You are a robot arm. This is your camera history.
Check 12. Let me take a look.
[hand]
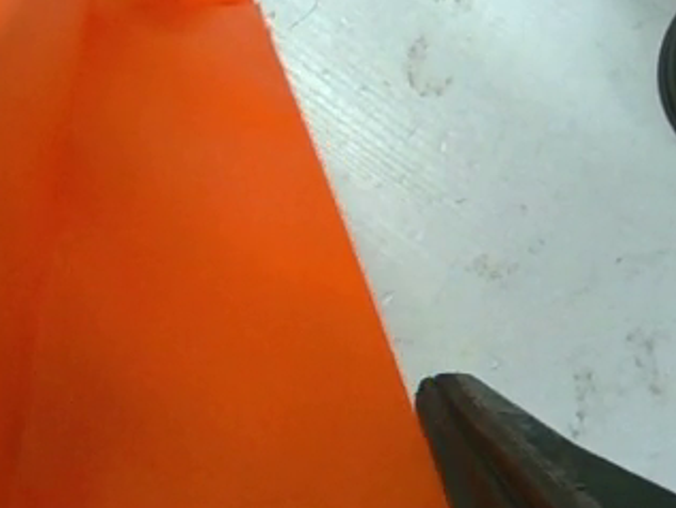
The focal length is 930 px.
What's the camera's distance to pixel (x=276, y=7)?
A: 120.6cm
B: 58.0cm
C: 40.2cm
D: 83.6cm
C

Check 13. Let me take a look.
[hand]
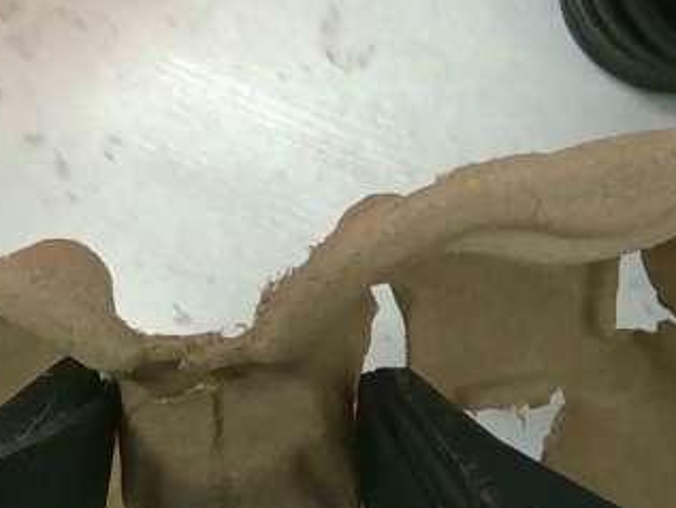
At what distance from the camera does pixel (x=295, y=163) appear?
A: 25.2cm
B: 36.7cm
B

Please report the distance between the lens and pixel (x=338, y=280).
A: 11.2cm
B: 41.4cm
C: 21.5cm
A

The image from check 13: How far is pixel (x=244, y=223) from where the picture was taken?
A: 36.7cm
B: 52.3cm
A

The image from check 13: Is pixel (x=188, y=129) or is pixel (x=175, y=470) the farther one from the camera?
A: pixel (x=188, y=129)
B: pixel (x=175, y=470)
A

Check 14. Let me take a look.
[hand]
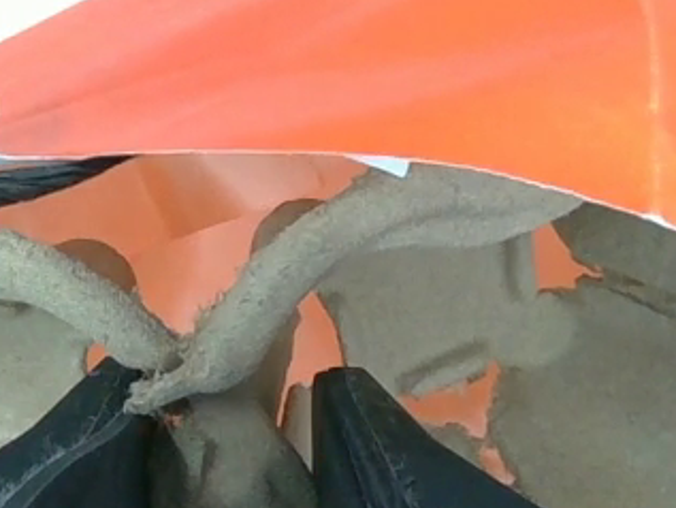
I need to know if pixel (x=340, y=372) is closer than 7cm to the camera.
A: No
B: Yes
A

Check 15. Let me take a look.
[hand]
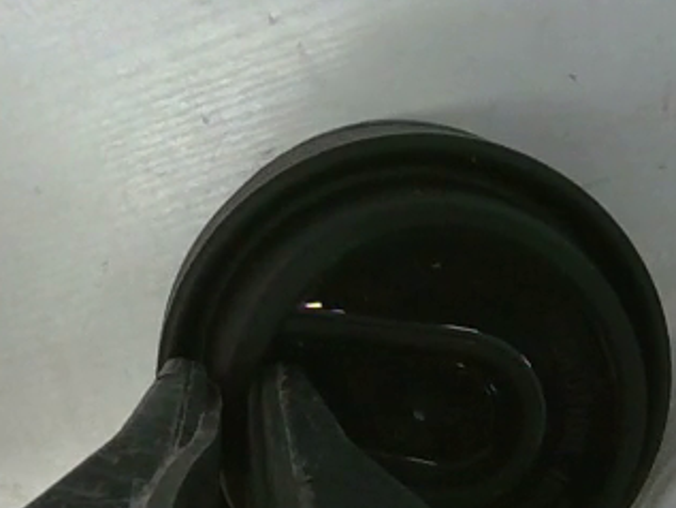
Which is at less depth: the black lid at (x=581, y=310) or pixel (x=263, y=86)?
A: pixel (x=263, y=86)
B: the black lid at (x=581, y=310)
B

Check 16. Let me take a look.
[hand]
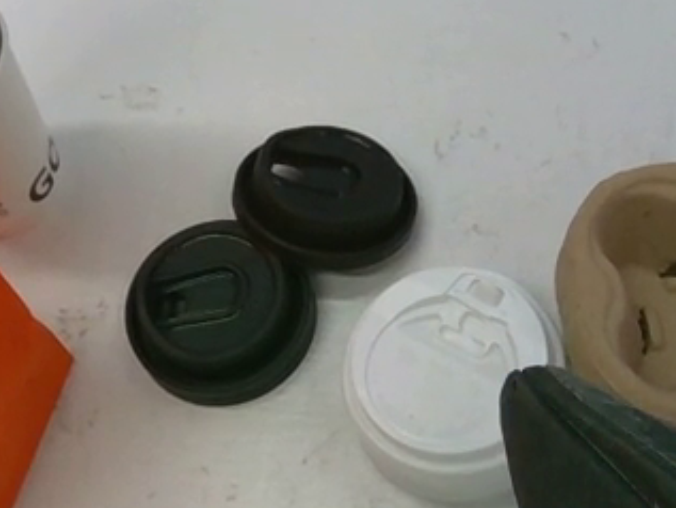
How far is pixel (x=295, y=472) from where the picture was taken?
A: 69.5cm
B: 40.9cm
B

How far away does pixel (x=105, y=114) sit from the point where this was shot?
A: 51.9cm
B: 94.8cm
A

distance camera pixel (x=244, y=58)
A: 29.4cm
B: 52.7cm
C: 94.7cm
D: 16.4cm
B

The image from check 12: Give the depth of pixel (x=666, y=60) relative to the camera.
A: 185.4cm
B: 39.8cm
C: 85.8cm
B

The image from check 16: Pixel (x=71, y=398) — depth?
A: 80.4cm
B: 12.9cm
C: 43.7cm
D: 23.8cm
C

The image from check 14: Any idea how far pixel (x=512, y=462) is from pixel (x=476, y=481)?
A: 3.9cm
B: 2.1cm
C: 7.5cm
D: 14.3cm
C

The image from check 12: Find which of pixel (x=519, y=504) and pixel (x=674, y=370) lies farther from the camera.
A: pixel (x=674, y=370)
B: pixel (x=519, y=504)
A

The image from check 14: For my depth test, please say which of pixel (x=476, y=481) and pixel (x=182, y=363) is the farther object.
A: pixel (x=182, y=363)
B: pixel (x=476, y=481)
A

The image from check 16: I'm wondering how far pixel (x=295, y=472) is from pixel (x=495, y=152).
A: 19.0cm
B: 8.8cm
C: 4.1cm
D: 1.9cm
A

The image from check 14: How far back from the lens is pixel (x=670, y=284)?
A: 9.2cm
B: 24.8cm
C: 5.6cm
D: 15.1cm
D

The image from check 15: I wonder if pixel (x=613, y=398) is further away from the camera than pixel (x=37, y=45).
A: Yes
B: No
B

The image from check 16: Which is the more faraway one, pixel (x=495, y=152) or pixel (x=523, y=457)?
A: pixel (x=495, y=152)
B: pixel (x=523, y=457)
A

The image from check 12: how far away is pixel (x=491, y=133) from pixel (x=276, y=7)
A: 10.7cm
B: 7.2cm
A

